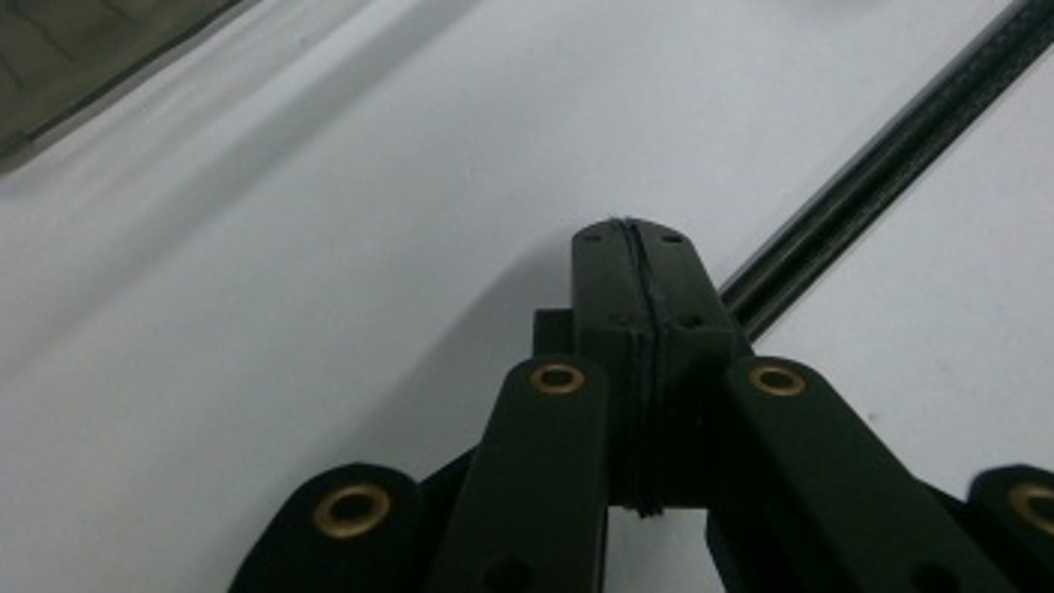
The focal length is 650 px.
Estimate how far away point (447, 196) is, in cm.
12.1
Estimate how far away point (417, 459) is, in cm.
10.5
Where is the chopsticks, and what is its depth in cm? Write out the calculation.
Location: (950, 100)
Opposite edges: (941, 72), (981, 113)
Span in pixels = √((981 - 941)² + (113 - 72)²) = 57 px
Physical span ≈ 1.2 cm
Depth = focal length · physical span / span in pixels = 650 · 1.2 / 57 = 13.7 cm
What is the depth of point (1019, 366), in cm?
11.6
